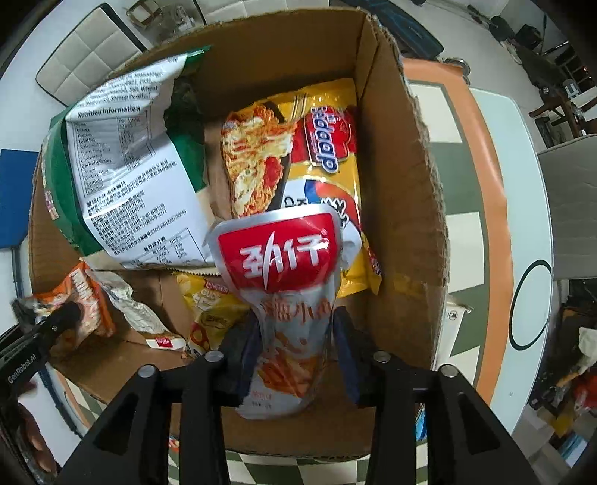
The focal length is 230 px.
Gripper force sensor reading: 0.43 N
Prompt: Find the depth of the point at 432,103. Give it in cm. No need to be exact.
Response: The distance from the camera to the point at 432,103 is 17 cm.

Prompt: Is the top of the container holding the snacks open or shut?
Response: Open at the top

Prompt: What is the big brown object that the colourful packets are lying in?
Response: It is a cardboard box.

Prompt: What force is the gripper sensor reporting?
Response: The gripper sensor is reporting a force of 0.43 N.

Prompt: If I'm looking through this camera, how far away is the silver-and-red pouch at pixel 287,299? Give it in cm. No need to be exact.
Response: The camera is separated from the silver-and-red pouch at pixel 287,299 by 11 cm.

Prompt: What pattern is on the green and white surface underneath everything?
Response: Checkered

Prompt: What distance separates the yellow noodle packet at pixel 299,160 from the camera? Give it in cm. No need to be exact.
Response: The estimated depth of the yellow noodle packet at pixel 299,160 from the camera is 14 cm.

